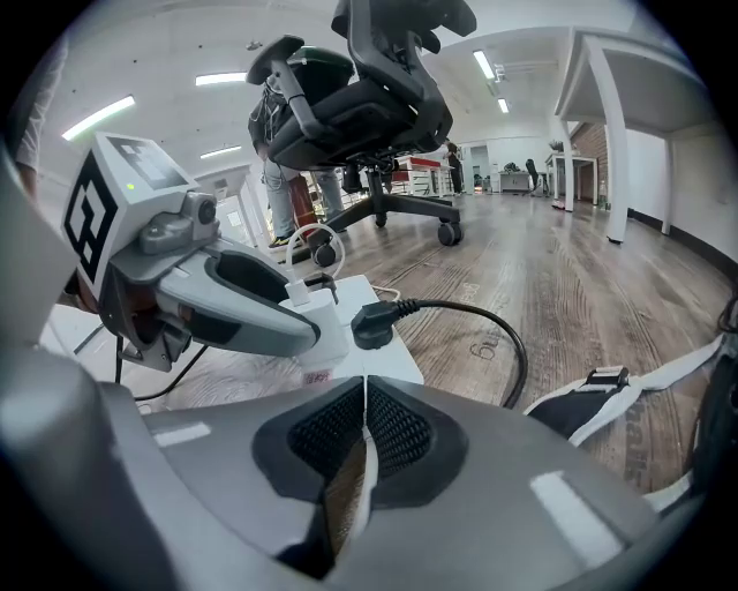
| the power strip seen at x=375, y=356 z-depth | 138 mm |
| distance from point x=484, y=252 to the power strip seen at x=375, y=356 | 372 mm |
| measured depth of point x=474, y=291 | 234 mm |
| estimated depth of point x=322, y=329 | 127 mm |
| more remote of the black plug seen at x=375, y=323 and point x=497, y=324 | point x=497, y=324 |
